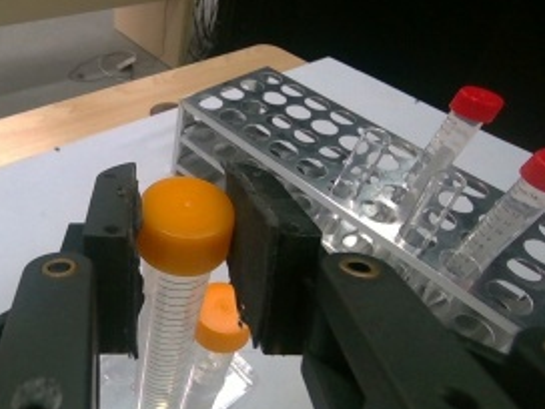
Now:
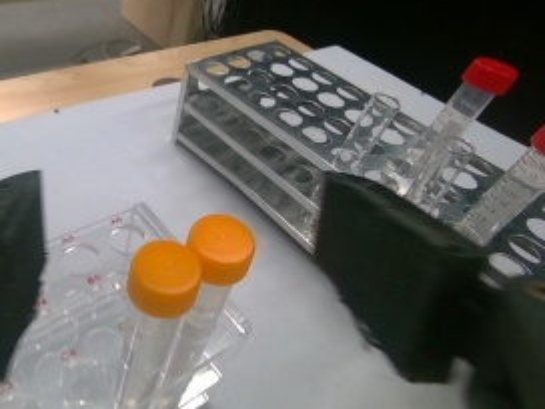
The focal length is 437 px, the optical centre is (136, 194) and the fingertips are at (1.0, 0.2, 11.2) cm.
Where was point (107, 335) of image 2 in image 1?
[122, 395]
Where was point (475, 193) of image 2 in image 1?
[472, 217]
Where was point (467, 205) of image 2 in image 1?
[465, 231]
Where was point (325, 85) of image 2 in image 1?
[318, 111]
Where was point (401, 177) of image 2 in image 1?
[397, 204]
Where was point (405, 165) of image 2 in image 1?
[401, 191]
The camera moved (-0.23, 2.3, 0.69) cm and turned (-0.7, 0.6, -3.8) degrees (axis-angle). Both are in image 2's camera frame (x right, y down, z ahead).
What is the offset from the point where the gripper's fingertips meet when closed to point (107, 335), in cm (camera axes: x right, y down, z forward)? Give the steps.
In image 1: (122, 395)
Lens distortion: small
With the camera's turn undone = (122, 395) rotated by (0.7, -0.6, 3.8) degrees = (104, 387)
Parallax in y = 387 − 335 = 52 px
Pixels from centre = 387 − 194 = 193 px
Depth = (focal length × move down − pixels from centre × move ahead) ÷ parallax = (437 × 2.3 − 193 × 0.69) ÷ 52 = (1005.1 − 133.17) ÷ 52 = 871.93 ÷ 52 = 16.8 cm
Right of the camera = (x − centre x) × depth ÷ focal length = (107 − 136) × 16.8 ÷ 437 = -1.1 cm
Down from the camera = (y − centre y) × depth ÷ focal length = (335 − 194) × 16.8 ÷ 437 = 5.4 cm
From the fingertips = (right, down, depth) − fingertips = (-1.1, 5.4, 16.8) − (1.0, 0.2, 11.2) = (-2.1, 5.2, 5.6) cm
If I closed now, would that point be between the fingertips? no
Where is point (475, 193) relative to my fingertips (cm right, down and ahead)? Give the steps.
In image 1: (472, 217)
Lens distortion: small
With the camera's turn undone = (472, 217) rotated by (0.7, -0.6, 3.8) degrees = (462, 233)
Parallax in y = 233 − 193 = 40 px
Pixels from centre = 233 − 194 = 39 px
Depth = (focal length × move down − pixels from centre × move ahead) ÷ parallax = (437 × 2.3 − 39 × 0.69) ÷ 40 = (1005.1 − 26.91) ÷ 40 = 978.19 ÷ 40 = 24.5 cm
Right of the camera ≈ 19.3 cm
Down from the camera ≈ -0.1 cm
From the fingertips = (right, down, depth) − fingertips = (19.3, -0.1, 24.5) − (1.0, 0.2, 11.2) = (18.3, -0.3, 13.3) cm
If I closed now, would that point be between the fingertips? no
